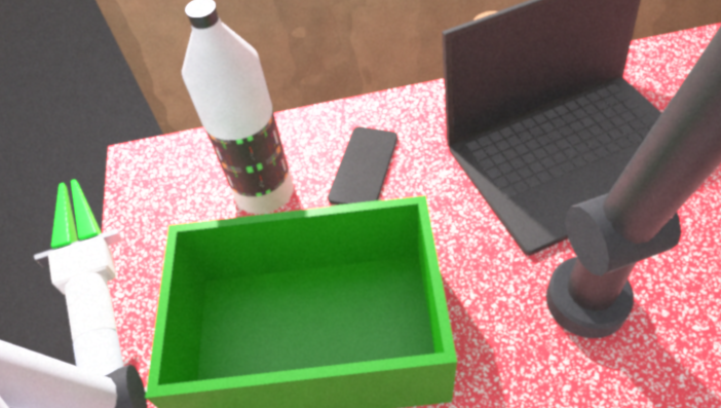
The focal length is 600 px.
Comparing the laptop located at column 547, row 102 with the bottle located at column 236, row 111, the object at greater depth is the laptop.
Looking through the camera, the point at column 545, row 173 is about 83.1 centimetres away.
The phone located at column 363, row 167 appears at a camera distance of 87.0 centimetres.
Between the point at column 666, row 311 and the point at column 366, row 69, the lens is nearest to the point at column 666, row 311.
Looking through the camera, the point at column 438, row 69 is about 136.5 centimetres away.
Measured from the camera, the point at column 34, row 183 is 213.1 centimetres away.
